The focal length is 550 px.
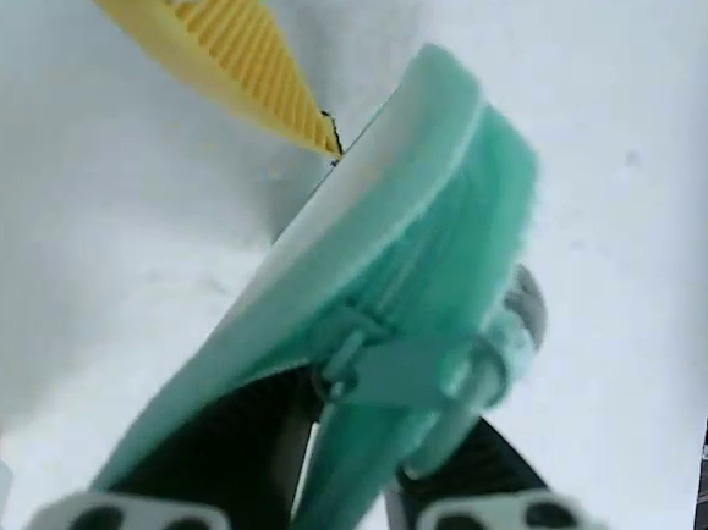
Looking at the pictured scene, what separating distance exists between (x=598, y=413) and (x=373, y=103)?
0.290m

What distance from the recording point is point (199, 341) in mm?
288

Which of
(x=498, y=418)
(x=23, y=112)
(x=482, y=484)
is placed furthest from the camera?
(x=498, y=418)

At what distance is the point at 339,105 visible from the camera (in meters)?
0.297

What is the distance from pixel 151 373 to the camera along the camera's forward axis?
0.280 meters

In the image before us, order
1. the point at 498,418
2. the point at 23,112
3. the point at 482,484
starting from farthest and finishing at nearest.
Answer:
the point at 498,418 > the point at 23,112 > the point at 482,484

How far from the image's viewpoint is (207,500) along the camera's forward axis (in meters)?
0.083

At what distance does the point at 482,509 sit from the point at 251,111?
11.1 centimetres

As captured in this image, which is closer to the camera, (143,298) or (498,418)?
(143,298)

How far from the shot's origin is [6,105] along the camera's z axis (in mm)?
239

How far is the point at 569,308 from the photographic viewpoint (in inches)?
15.28

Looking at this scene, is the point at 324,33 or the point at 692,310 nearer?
the point at 324,33

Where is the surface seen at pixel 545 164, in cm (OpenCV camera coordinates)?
(12.6, -6.6, 35.9)

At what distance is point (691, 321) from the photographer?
443 mm

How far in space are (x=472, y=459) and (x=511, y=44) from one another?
0.303 metres

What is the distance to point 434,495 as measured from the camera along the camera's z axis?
87 mm

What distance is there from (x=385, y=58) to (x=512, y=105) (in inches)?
3.59

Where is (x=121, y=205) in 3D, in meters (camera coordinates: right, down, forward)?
(-0.109, -0.028, 0.263)

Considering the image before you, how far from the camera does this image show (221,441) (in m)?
0.096

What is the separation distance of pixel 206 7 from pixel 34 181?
17.2 centimetres

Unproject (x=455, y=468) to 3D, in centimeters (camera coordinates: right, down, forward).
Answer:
(1.7, 3.4, 9.1)

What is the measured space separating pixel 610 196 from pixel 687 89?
0.103 meters

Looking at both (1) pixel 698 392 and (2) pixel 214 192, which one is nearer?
(2) pixel 214 192
